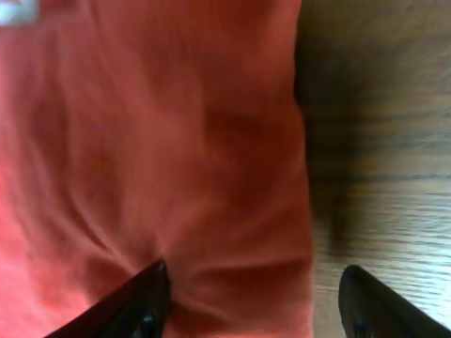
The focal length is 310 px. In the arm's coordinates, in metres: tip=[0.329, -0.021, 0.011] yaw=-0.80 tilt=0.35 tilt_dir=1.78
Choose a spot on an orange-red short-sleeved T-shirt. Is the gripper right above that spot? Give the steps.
Orange-red short-sleeved T-shirt: at (143, 142)
Spot straight below the gripper: (259, 268)
Gap right in the picture ≈ -0.044 m
Gap up in the picture ≈ 0.040 m
Picture right, in the arm's axes = (cos(yaw), sin(yaw)) = (cos(-0.80), sin(-0.80)) = (0.697, -0.717)
Picture up, in the arm's axes = (-sin(yaw), cos(yaw)) = (0.717, 0.697)
Move = gap right · picture right + gap up · picture up = -0.044 · (0.697, -0.717) + 0.040 · (0.717, 0.697) = (-0.002, 0.059) m
New position = tip + move = (0.329, -0.021) + (-0.002, 0.059) = (0.327, 0.038) m
Length of the move = √((-0.002)² + 0.059²) = 0.059 m
Lined up (within 0.02 m)? 0.059 ≥ 0.02, so no
